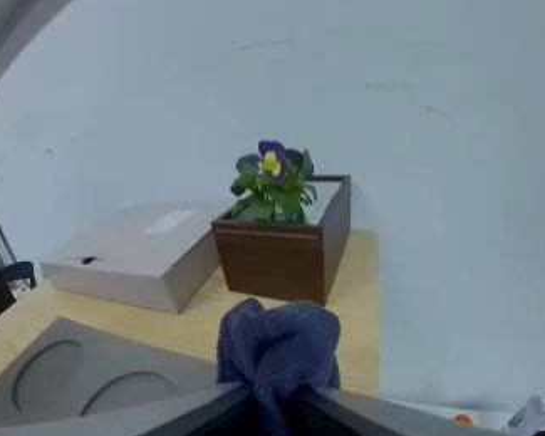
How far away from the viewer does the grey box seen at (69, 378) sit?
I'd say 5.8 in.
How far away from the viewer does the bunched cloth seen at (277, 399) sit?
I'd say 3.3 in.
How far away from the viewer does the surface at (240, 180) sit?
I'd say 11.4 in.
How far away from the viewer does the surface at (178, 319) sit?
I'd say 10.7 in.
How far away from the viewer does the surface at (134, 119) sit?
I'd say 19.5 in.
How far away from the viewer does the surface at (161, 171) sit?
I'd say 20.4 in.
